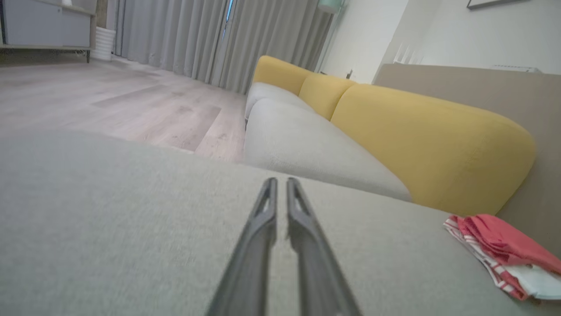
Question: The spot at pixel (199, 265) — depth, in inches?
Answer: 7.5in

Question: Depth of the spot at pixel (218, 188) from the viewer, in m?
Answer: 0.310m

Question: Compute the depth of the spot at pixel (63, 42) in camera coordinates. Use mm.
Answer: 1772mm

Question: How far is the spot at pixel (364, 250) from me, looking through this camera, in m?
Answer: 0.280m

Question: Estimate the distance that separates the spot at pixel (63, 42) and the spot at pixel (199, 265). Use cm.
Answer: 270.3cm

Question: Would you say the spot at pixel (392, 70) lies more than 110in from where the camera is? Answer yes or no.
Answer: No

